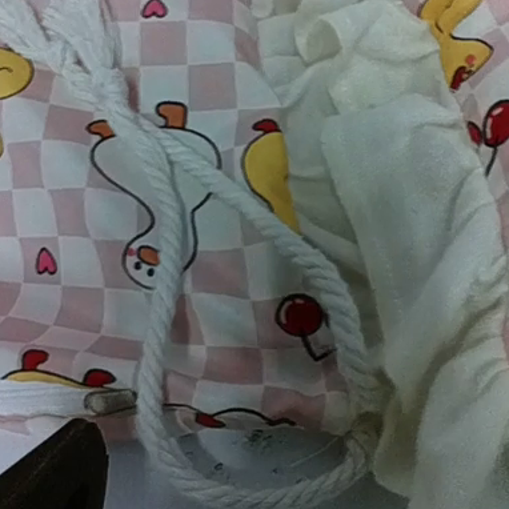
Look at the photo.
Sideways move to line up with the fabric at pixel <485, 335>, please. Use centimeters. Tell me briefly.
=> Probably 3.9 centimetres to the right.
how much left or right till im lined up with the pink-checkered cushion at pixel <17, 228>
Use centimeters. Tell me briefly.
=> Around 9.3 centimetres to the left.
